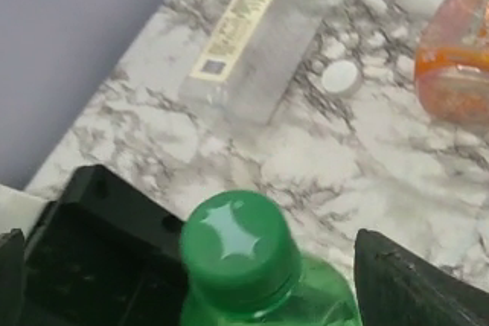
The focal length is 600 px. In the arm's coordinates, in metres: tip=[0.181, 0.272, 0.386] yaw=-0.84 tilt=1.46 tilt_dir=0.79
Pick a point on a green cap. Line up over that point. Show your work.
Green cap: at (241, 256)
Spot straight below the gripper: (199, 257)
Offset right in the image ≈ 0.010 m
Offset up in the image ≈ -0.001 m
Image right, in the arm's axes = (cos(yaw), sin(yaw)) = (cos(-0.84), sin(-0.84)) = (0.667, -0.745)
Image up, in the arm's axes = (-sin(yaw), cos(yaw)) = (0.745, 0.667)
Move = offset right * image right + offset up * image up = 0.010 * (0.667, -0.745) + (-0.001) * (0.745, 0.667) = (0.006, -0.008) m
New position = tip + move = (0.181, 0.272) + (0.006, -0.008) = (0.187, 0.264) m
Length of the move = sqrt(0.006^2 + (-0.008)^2) = 0.010 m
Already lined up (within 0.02 m)? 0.010 < 0.02, so yes
